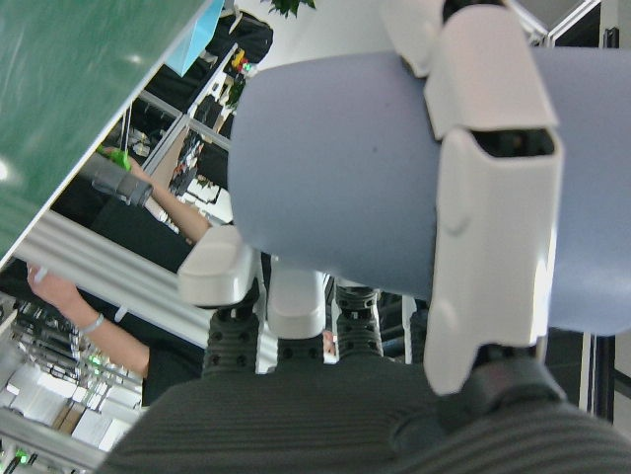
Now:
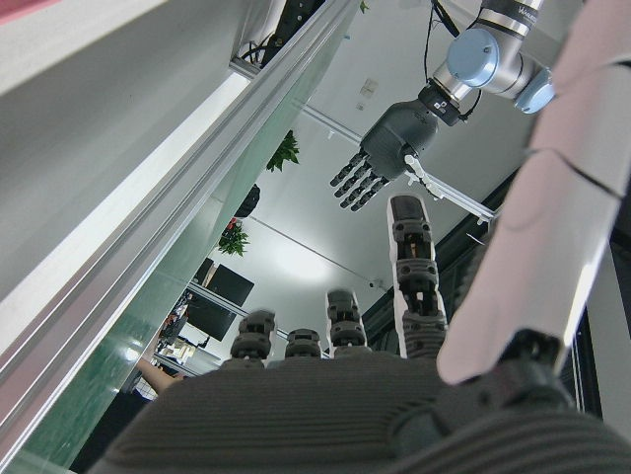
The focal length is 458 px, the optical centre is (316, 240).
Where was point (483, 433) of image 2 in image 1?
on the gripper
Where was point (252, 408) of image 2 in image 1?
on the gripper
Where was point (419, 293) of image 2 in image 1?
moved
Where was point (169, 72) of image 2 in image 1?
out of view
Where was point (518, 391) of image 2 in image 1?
on the gripper
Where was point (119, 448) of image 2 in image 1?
on the gripper
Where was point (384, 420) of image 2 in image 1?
on the gripper
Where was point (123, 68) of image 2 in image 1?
out of view
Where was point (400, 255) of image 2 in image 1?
moved
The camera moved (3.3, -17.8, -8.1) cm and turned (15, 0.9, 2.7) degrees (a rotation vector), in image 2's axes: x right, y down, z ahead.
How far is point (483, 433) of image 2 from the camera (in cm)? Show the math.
In image 1: it moves with the camera, so can't triangulate
Depth ≈ 6.9 cm
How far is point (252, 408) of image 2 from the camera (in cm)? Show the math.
In image 1: it moves with the camera, so can't triangulate
Depth ≈ 8.5 cm
